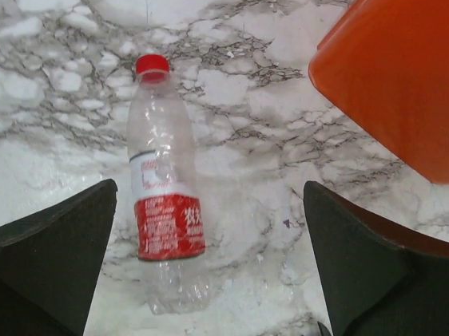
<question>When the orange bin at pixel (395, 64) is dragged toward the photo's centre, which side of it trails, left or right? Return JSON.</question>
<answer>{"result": "right"}</answer>
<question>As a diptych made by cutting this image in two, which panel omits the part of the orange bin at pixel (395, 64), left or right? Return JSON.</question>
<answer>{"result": "left"}</answer>
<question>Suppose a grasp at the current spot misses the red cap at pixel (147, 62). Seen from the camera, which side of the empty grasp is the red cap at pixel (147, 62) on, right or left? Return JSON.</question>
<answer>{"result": "left"}</answer>
